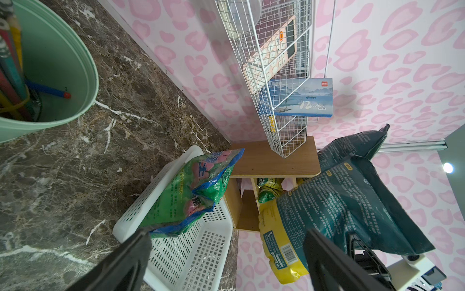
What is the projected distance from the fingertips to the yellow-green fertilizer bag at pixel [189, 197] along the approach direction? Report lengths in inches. 6.5 inches.
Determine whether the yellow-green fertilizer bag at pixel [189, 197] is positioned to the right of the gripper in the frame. No.
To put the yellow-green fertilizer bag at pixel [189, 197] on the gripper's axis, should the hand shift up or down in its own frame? Down.
